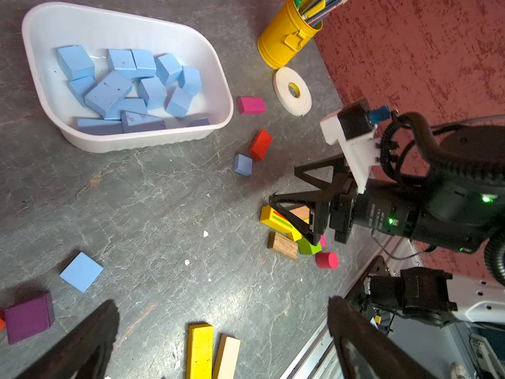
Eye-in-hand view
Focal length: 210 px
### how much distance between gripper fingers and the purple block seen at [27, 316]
Around 8.4 inches to the purple block seen at [27, 316].

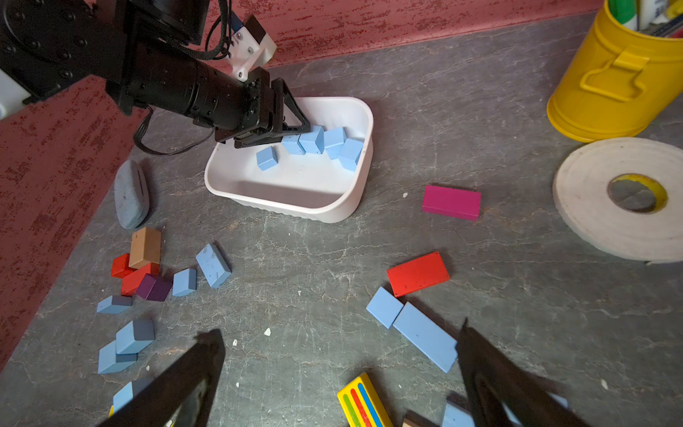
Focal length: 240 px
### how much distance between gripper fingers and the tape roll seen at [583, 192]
Around 11.9 inches to the tape roll seen at [583, 192].

